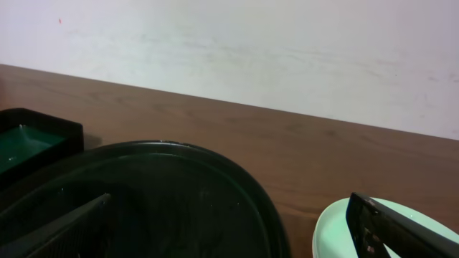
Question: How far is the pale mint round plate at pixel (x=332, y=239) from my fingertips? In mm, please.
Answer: roughly 231 mm

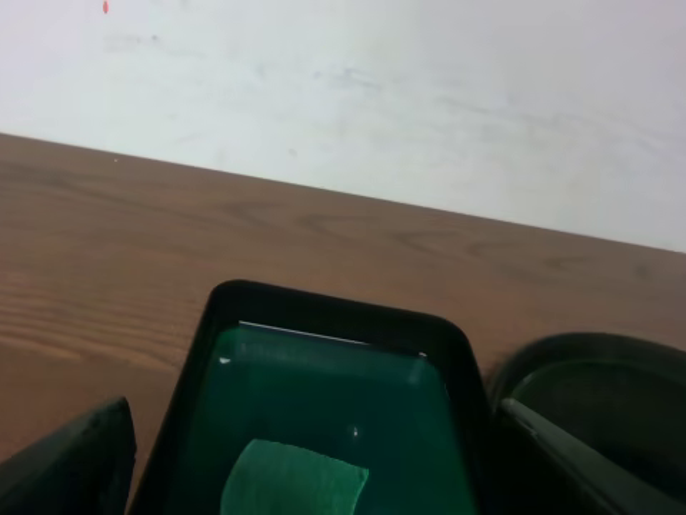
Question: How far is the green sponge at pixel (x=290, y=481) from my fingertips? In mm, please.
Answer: roughly 155 mm

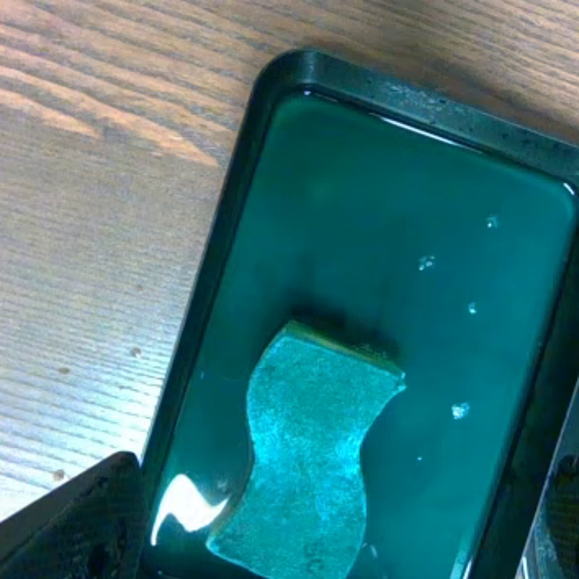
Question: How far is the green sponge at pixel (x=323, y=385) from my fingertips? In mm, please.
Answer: roughly 158 mm

